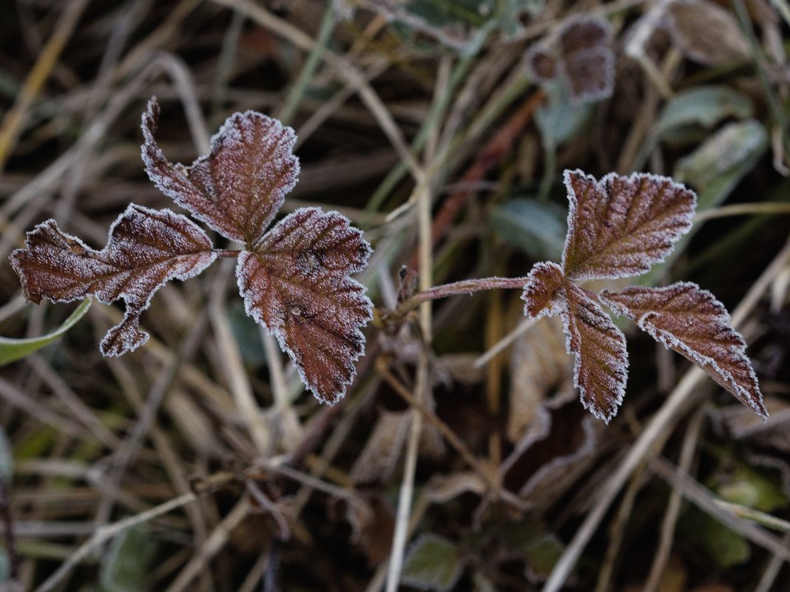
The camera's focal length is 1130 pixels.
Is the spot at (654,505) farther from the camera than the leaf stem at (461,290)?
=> yes
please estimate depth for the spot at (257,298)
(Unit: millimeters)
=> approx. 215 mm
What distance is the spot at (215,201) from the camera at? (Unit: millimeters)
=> approx. 223 mm
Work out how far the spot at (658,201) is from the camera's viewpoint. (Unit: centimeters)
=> approx. 22.9 cm
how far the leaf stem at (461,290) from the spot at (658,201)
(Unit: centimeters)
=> approx. 4.3 cm
